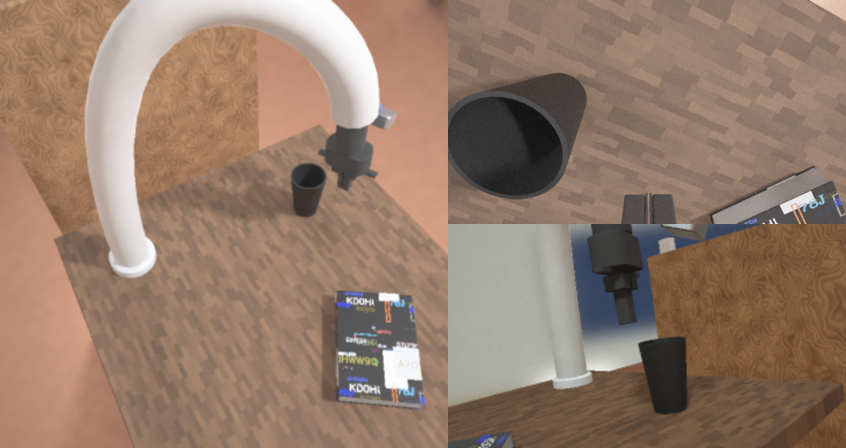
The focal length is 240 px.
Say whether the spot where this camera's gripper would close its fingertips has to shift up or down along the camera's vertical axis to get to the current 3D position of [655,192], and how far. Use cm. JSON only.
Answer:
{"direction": "down", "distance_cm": 4.7}

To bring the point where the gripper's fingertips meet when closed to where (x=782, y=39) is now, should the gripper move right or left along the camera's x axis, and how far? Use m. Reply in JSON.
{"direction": "right", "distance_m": 0.121}

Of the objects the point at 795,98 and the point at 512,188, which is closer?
the point at 512,188

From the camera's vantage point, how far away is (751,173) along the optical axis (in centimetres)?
26.4

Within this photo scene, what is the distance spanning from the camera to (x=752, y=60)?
8.69 inches

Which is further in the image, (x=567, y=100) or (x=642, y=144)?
(x=642, y=144)

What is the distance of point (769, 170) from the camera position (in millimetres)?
263

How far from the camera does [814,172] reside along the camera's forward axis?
258mm

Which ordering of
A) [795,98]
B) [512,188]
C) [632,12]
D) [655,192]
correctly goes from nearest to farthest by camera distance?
[512,188], [632,12], [795,98], [655,192]

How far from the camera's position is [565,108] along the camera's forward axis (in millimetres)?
154

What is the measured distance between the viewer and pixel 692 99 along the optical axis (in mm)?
233

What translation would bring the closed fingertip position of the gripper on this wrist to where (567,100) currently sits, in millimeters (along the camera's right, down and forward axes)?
(-56, -52, 53)

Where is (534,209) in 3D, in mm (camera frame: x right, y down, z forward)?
(-129, 112, 274)

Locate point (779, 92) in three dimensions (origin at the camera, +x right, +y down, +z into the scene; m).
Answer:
(0.129, -0.019, 0.232)

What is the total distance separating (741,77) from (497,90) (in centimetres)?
19.6

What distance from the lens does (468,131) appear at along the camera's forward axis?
0.146 meters

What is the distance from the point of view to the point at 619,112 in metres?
0.236

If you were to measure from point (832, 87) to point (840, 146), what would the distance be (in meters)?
0.070

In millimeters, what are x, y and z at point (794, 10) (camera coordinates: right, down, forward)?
(128, -87, 207)

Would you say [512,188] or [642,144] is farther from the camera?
[642,144]

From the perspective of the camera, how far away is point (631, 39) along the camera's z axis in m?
0.212

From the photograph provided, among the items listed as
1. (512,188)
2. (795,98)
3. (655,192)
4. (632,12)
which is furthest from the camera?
(655,192)

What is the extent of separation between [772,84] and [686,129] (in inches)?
3.63

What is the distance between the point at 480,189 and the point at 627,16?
0.165 metres

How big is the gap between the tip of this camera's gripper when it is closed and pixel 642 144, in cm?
13.8

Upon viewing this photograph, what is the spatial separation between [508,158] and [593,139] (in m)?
0.088

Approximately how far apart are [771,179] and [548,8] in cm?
28.3
